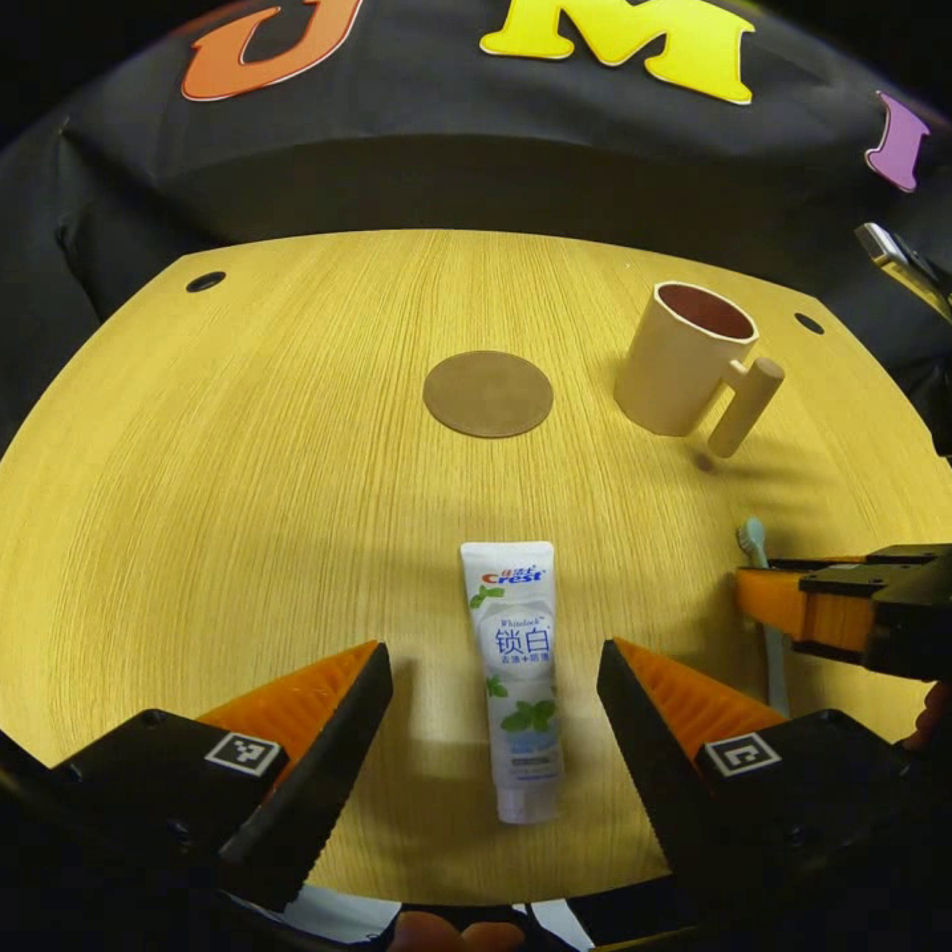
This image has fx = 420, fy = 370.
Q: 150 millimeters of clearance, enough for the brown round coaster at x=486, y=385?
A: Yes.
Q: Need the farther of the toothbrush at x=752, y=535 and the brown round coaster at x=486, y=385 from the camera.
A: brown round coaster
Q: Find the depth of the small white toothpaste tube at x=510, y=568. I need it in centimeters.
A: 18.1
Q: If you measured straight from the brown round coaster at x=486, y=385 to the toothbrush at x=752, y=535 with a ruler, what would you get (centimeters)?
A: 19.5
